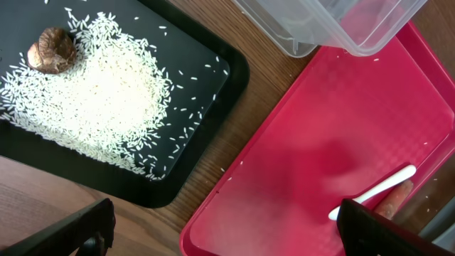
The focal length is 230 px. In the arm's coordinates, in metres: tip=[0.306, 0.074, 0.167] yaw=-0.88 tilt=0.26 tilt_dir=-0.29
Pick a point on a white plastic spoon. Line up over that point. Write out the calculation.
White plastic spoon: pixel (405, 173)
Where the gripper would land: (193, 110)
Offset right in the image ≈ 0.330 m
Offset up in the image ≈ -0.116 m
Image right, in the arm's axes = (cos(yaw), sin(yaw)) = (cos(-0.88), sin(-0.88)) = (0.637, -0.771)
Image up, in the arm's axes = (-sin(yaw), cos(yaw)) = (0.771, 0.637)
Move = offset right × image right + offset up × image up = 0.330 × (0.637, -0.771) + (-0.116) × (0.771, 0.637) = (0.121, -0.328) m
New position = tip + move = (0.306, 0.074) + (0.121, -0.328) = (0.427, -0.254) m
Distance to move = √(0.121² + (-0.328)²) = 0.350 m
Lined up to begin with (within 0.02 m)? 0.350 ≥ 0.02, so no
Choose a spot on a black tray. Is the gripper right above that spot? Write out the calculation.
Black tray: pixel (190, 46)
Where the gripper would land: (193, 110)
Offset right in the image ≈ -0.001 m
Offset up in the image ≈ 0.068 m
Image right, in the arm's axes = (cos(yaw), sin(yaw)) = (cos(-0.88), sin(-0.88)) = (0.637, -0.771)
Image up, in the arm's axes = (-sin(yaw), cos(yaw)) = (0.771, 0.637)
Move = offset right × image right + offset up × image up = -0.001 × (0.637, -0.771) + 0.068 × (0.771, 0.637) = (0.052, 0.044) m
New position = tip + move = (0.306, 0.074) + (0.052, 0.044) = (0.358, 0.118) m
Distance to move = √(0.052² + 0.044²) = 0.068 m
Lined up (within 0.02 m)? 0.068 ≥ 0.02, so no
